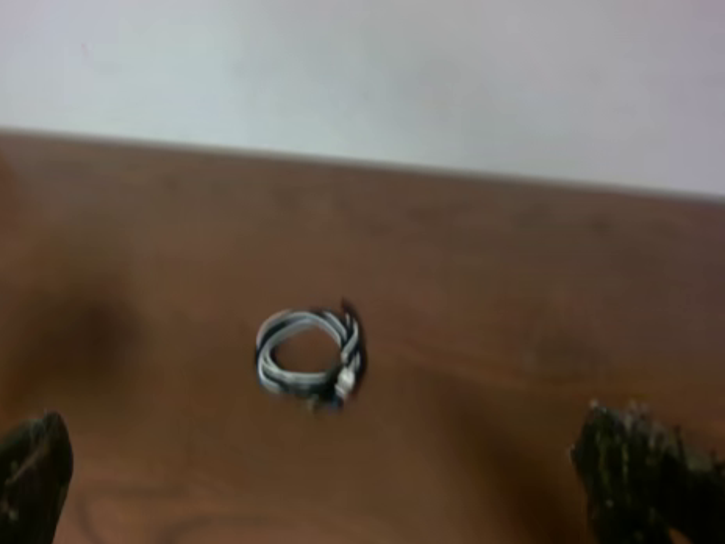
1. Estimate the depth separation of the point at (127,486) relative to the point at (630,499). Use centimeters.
36.3 centimetres
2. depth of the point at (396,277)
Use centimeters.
61.5 centimetres
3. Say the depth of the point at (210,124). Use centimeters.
81.8 centimetres
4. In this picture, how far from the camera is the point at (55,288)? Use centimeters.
63.4 centimetres
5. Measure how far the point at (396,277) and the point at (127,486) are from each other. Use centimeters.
36.1 centimetres
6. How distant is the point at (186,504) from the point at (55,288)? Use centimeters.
36.9 centimetres
